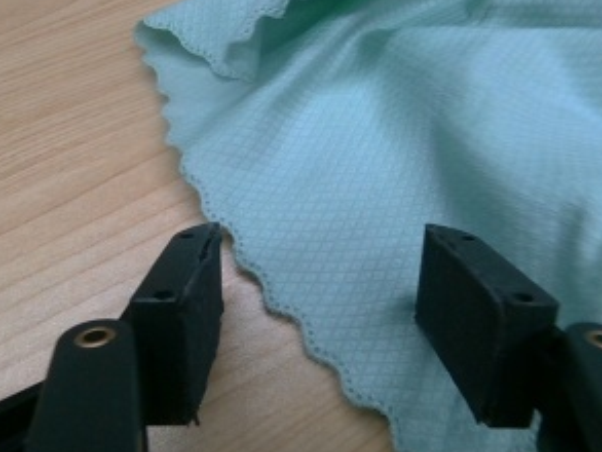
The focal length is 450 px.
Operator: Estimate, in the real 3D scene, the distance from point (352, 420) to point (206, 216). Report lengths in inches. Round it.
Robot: 2 inches
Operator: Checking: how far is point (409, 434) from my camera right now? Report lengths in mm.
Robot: 82 millimetres
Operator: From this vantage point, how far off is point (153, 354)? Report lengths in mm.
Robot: 68 millimetres
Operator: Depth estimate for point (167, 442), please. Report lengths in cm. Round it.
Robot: 9 centimetres
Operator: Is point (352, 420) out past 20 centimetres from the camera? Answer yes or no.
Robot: No
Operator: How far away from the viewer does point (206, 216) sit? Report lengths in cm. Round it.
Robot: 11 centimetres
